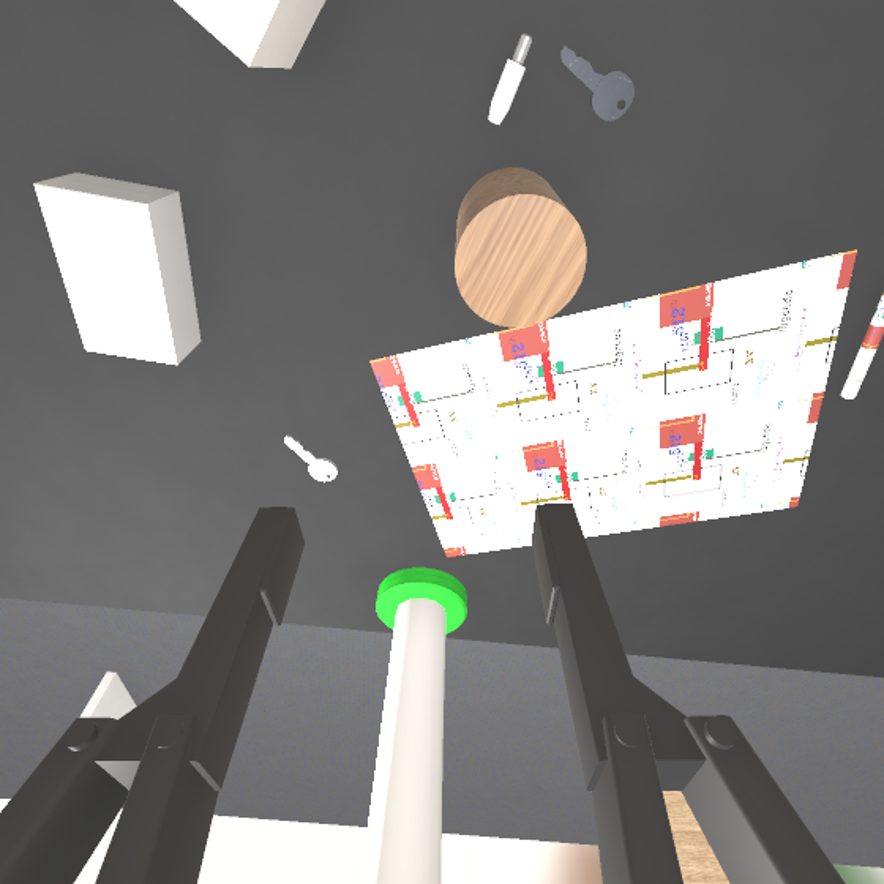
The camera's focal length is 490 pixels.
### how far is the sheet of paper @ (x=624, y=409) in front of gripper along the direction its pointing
200 mm

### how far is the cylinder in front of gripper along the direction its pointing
131 mm

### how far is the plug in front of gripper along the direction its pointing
196 mm

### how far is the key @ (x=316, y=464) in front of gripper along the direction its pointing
204 mm

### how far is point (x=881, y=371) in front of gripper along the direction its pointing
196 mm

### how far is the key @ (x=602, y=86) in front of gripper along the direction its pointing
201 mm

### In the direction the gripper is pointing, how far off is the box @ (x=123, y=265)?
176 mm

